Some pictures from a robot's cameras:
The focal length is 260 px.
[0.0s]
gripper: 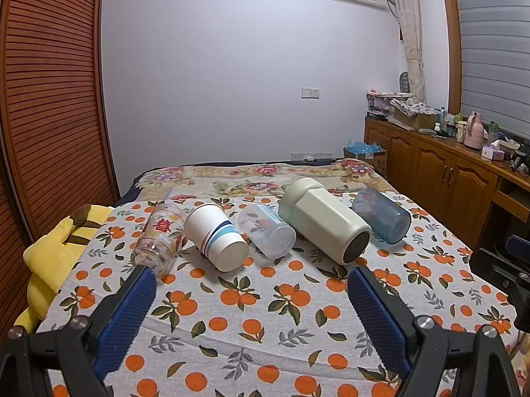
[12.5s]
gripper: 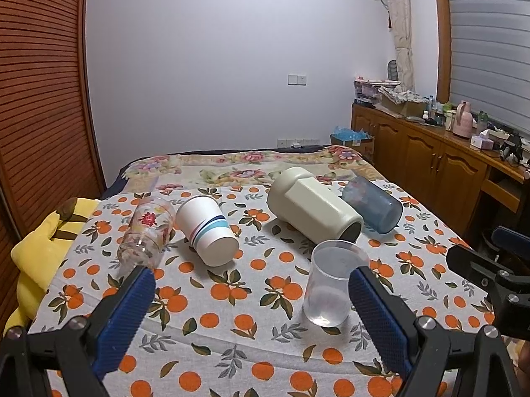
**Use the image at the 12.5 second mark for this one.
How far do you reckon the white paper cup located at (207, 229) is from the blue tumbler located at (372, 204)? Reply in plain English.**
Approximately 26.3 centimetres.

